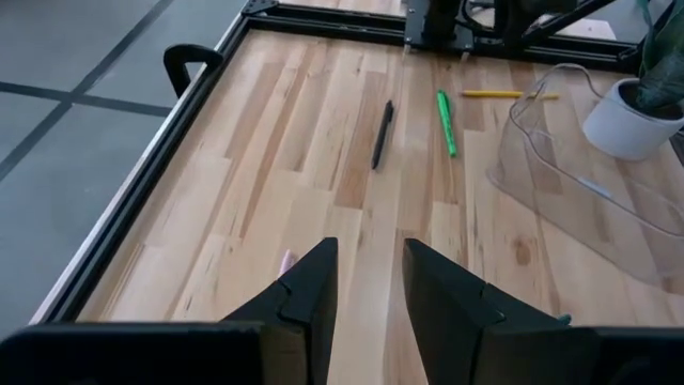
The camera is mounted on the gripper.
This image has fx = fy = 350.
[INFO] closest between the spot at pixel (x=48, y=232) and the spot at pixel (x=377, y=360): spot at pixel (x=377, y=360)
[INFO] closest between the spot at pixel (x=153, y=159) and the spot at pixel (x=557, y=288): spot at pixel (x=557, y=288)
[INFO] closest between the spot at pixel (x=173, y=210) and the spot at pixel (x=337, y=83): spot at pixel (x=173, y=210)
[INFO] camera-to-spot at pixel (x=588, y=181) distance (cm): 48.4
